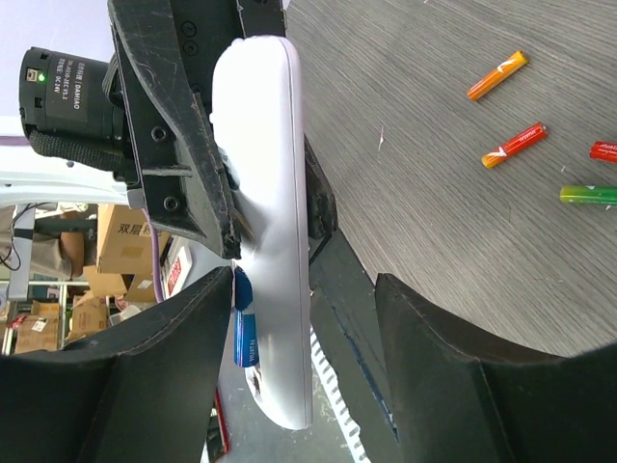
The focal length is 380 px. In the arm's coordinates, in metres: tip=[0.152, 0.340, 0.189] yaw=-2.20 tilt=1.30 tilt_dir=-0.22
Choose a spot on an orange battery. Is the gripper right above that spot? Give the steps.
Orange battery: at (517, 60)
Spot straight below the gripper: (302, 276)
Offset right in the image: about 0.022 m
Offset up in the image: about 0.152 m
Image right, in the arm's axes = (cos(yaw), sin(yaw)) = (cos(-2.20), sin(-2.20)) = (-0.589, -0.808)
Image up, in the arm's axes = (-sin(yaw), cos(yaw)) = (0.808, -0.589)
Move = offset right * image right + offset up * image up = 0.022 * (-0.589, -0.808) + 0.152 * (0.808, -0.589) = (0.110, -0.107) m
New position = tip + move = (0.152, 0.340) + (0.110, -0.107) = (0.262, 0.233) m
Length of the move = sqrt(0.110^2 + (-0.107)^2) = 0.153 m
Lined up (within 0.02 m)? 0.153 >= 0.02, so no
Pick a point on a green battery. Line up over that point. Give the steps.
Green battery: at (573, 193)
Spot straight below the gripper: (302, 276)
Offset right in the image: about 0.041 m
Offset up in the image: about 0.054 m
Image right, in the arm's axes = (cos(yaw), sin(yaw)) = (cos(-2.20), sin(-2.20)) = (-0.589, -0.808)
Image up, in the arm's axes = (-sin(yaw), cos(yaw)) = (0.808, -0.589)
Move = offset right * image right + offset up * image up = 0.041 * (-0.589, -0.808) + 0.054 * (0.808, -0.589) = (0.019, -0.065) m
New position = tip + move = (0.152, 0.340) + (0.019, -0.065) = (0.171, 0.275) m
Length of the move = sqrt(0.019^2 + (-0.065)^2) = 0.068 m
Already lined up (within 0.02 m)? 0.068 >= 0.02, so no
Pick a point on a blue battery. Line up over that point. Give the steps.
Blue battery: at (245, 333)
Spot straight below the gripper: (302, 276)
Offset right in the image: about -0.012 m
Offset up in the image: about -0.022 m
Image right, in the arm's axes = (cos(yaw), sin(yaw)) = (cos(-2.20), sin(-2.20)) = (-0.589, -0.808)
Image up, in the arm's axes = (-sin(yaw), cos(yaw)) = (0.808, -0.589)
Move = offset right * image right + offset up * image up = -0.012 * (-0.589, -0.808) + (-0.022) * (0.808, -0.589) = (-0.011, 0.023) m
New position = tip + move = (0.152, 0.340) + (-0.011, 0.023) = (0.141, 0.363) m
Length of the move = sqrt((-0.011)^2 + 0.023^2) = 0.025 m
Already lined up (within 0.02 m)? 0.025 >= 0.02, so no
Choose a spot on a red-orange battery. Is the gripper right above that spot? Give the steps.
Red-orange battery: at (536, 132)
Spot straight below the gripper: (302, 276)
Offset right in the image: about 0.026 m
Offset up in the image: about 0.098 m
Image right, in the arm's axes = (cos(yaw), sin(yaw)) = (cos(-2.20), sin(-2.20)) = (-0.589, -0.808)
Image up, in the arm's axes = (-sin(yaw), cos(yaw)) = (0.808, -0.589)
Move = offset right * image right + offset up * image up = 0.026 * (-0.589, -0.808) + 0.098 * (0.808, -0.589) = (0.064, -0.079) m
New position = tip + move = (0.152, 0.340) + (0.064, -0.079) = (0.216, 0.261) m
Length of the move = sqrt(0.064^2 + (-0.079)^2) = 0.102 m
Lined up (within 0.02 m)? 0.102 >= 0.02, so no
